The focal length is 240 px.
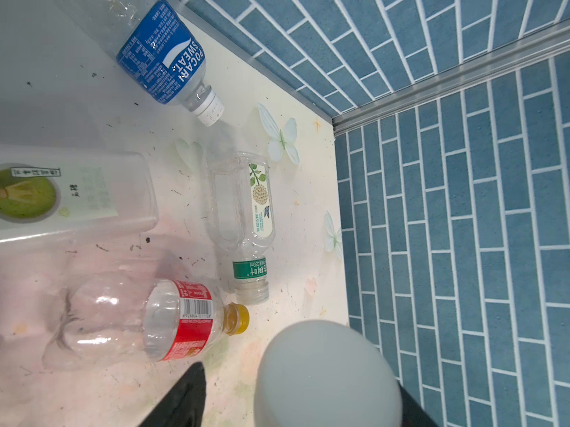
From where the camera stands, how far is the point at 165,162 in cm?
25.5

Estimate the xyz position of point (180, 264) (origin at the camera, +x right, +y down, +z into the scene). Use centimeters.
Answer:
(-11.2, 5.2, 25.1)

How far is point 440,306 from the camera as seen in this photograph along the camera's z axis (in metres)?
0.503

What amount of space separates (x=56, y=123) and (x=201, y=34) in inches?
7.91

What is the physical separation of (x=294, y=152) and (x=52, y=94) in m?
0.326

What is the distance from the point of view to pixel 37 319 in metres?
0.163

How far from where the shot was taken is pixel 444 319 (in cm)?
49.6

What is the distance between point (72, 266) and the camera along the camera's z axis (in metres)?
0.183

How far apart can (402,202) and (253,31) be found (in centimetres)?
43.9

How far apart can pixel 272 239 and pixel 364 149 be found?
44.2 centimetres

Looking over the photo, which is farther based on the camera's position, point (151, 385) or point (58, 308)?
point (151, 385)

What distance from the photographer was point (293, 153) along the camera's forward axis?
0.449m

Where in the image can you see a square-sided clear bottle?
[43,196]

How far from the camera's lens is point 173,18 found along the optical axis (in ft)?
0.688

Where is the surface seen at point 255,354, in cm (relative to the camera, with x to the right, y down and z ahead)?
(-4.1, 18.1, 31.4)

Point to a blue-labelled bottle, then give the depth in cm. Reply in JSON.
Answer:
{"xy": [162, 55], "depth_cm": 20.7}

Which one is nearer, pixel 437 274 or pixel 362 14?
pixel 362 14

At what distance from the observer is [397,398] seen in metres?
0.064

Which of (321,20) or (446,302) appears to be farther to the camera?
(446,302)
